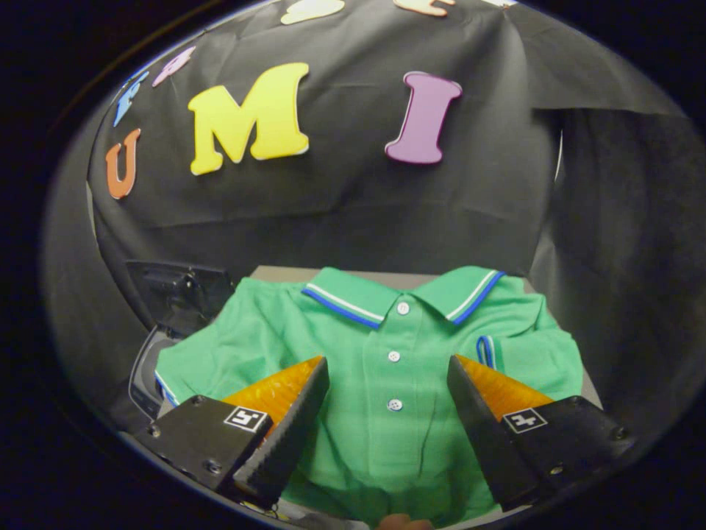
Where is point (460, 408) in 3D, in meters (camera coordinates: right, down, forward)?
(0.054, 0.090, 0.096)

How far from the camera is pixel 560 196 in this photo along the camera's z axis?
0.399m

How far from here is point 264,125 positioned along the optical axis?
1.511 feet

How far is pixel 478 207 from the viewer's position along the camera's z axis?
1.753 ft

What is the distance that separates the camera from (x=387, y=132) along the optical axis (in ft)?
1.550

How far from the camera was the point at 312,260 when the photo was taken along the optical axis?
681 mm

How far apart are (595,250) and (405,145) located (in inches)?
21.00

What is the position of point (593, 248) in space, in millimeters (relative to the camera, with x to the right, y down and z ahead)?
(522, -46, 315)

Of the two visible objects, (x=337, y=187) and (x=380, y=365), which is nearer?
(x=380, y=365)

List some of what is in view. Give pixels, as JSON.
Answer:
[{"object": "green polo shirt", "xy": [387, 383]}, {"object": "table", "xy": [269, 274]}, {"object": "dark washing machine", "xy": [170, 310]}]

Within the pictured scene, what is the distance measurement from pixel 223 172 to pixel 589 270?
97.7 cm

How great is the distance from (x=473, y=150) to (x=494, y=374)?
0.578 meters

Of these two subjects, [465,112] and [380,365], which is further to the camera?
[465,112]

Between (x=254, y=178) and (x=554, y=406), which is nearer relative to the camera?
(x=554, y=406)

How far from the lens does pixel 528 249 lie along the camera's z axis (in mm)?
547

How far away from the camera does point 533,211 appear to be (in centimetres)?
49.3

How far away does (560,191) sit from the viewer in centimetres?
39.5

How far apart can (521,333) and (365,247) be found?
52.7 centimetres
